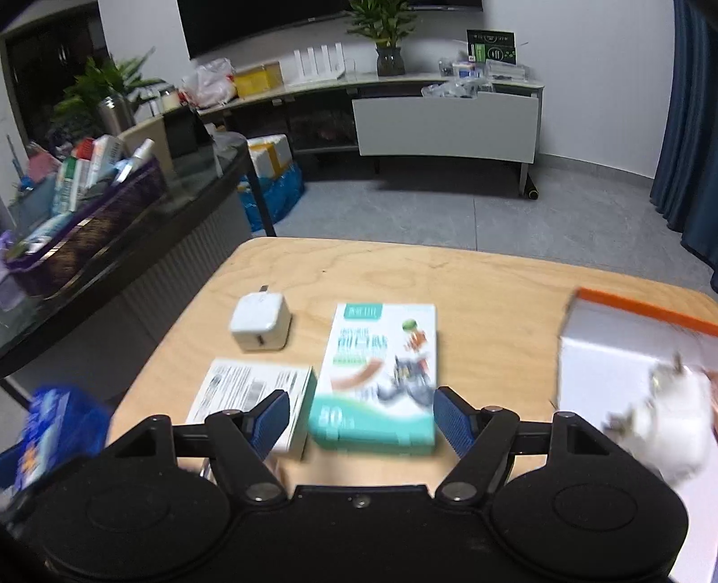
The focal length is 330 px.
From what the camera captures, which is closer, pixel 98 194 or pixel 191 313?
pixel 191 313

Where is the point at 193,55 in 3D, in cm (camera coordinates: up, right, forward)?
(134.6, -87.1, 117.6)

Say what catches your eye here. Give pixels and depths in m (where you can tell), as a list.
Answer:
- white charger cube [260, 325]: 0.240 m
- orange-rimmed white tray [642, 310]: 0.175 m
- white labelled box [256, 395]
- white plug adapter [669, 426]
- wooden table [471, 278]: 0.285 m

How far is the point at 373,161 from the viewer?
145.0cm

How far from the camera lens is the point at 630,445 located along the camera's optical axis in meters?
0.138

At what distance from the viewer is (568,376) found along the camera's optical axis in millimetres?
200

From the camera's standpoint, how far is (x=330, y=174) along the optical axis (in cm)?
141.3

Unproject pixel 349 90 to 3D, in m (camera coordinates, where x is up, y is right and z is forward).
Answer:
(0.799, -0.040, 0.997)

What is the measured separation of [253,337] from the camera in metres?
0.242

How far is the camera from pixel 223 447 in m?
0.074

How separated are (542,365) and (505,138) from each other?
980mm

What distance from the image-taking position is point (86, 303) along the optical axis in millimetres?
273

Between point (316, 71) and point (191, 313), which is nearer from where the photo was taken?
point (191, 313)

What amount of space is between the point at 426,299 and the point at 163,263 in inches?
13.99

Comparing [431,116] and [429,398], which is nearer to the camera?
[429,398]

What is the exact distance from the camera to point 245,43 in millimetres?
1158

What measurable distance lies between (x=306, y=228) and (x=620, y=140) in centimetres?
150.5

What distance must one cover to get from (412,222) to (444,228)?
4.39 inches
